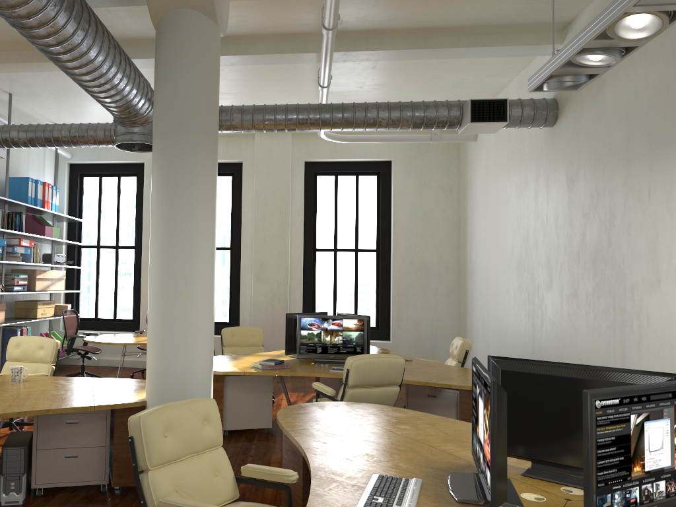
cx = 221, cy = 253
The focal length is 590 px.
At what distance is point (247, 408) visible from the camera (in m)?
6.34

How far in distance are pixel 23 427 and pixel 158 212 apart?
11.0ft

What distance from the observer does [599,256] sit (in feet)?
17.9

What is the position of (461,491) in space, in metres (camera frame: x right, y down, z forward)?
(1.06, 1.05, 2.57)

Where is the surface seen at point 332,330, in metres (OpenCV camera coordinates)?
(1.29, 0.89, 6.77)

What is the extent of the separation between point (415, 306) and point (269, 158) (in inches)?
147

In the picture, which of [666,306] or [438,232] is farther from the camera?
[438,232]

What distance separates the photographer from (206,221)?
14.5ft

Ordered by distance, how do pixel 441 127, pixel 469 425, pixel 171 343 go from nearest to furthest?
1. pixel 469 425
2. pixel 171 343
3. pixel 441 127

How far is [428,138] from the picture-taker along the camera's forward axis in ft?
31.3

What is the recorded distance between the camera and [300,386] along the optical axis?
944cm

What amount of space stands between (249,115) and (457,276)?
5593 millimetres

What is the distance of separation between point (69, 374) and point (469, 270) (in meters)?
6.81

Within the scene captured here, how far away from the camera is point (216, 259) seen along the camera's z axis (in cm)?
1778

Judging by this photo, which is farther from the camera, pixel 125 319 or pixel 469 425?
pixel 125 319

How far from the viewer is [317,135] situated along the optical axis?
35.7 ft

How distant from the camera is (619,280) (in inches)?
201

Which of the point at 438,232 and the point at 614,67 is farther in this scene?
the point at 438,232

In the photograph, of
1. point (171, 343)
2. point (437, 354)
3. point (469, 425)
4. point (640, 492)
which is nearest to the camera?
point (640, 492)

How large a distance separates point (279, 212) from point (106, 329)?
4.05m

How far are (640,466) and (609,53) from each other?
2.04 meters

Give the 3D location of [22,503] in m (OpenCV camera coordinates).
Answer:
(-1.45, 1.83, 4.28)

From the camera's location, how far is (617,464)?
84.1 inches
